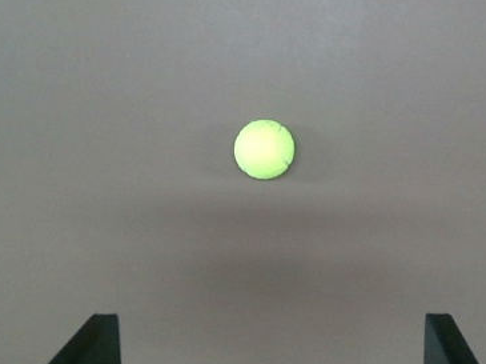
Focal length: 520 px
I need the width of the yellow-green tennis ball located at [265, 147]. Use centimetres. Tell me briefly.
The yellow-green tennis ball located at [265, 147] is approximately 6.4 cm in width.
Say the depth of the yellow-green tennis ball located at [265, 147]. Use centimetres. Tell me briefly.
The camera is separated from the yellow-green tennis ball located at [265, 147] by 55.6 cm.
